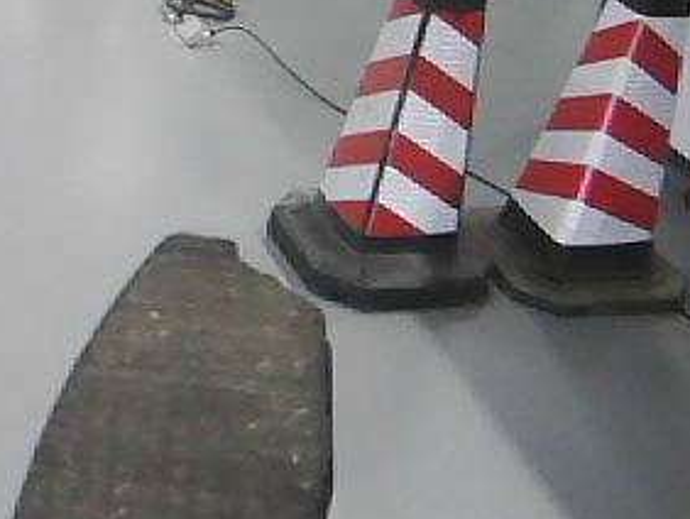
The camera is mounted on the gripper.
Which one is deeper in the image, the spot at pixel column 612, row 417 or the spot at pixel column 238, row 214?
When the spot at pixel column 238, row 214 and the spot at pixel column 612, row 417 are compared by camera distance, the farther is the spot at pixel column 238, row 214.
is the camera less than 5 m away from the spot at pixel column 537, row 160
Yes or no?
Yes
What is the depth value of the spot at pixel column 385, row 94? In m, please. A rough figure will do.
The camera's distance to the spot at pixel column 385, row 94 comes out to 2.1 m.
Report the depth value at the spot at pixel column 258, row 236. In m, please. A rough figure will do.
The spot at pixel column 258, row 236 appears at a camera distance of 2.3 m.
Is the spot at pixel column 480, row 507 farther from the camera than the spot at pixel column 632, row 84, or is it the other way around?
Ranking the spot at pixel column 480, row 507 and the spot at pixel column 632, row 84 by depth, the farther comes out as the spot at pixel column 632, row 84.
